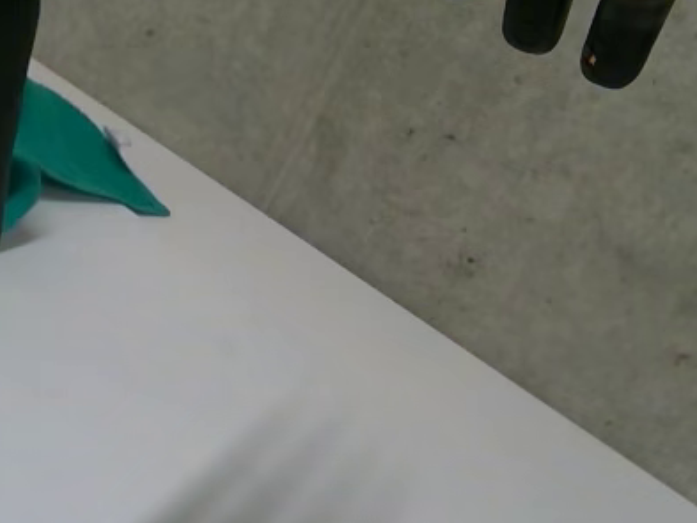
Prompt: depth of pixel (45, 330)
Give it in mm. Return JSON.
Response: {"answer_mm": 413}

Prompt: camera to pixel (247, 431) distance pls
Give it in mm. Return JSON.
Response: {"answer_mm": 419}

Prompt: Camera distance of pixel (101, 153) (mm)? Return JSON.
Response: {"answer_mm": 630}

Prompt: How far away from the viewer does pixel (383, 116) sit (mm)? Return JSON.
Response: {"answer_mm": 673}

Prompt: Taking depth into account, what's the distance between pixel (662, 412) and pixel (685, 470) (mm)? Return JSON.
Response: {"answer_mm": 58}

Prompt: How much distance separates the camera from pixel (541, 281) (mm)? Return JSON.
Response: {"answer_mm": 652}

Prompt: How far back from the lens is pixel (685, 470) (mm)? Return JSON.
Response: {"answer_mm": 643}

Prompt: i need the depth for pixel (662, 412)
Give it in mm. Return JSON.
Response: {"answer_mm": 639}

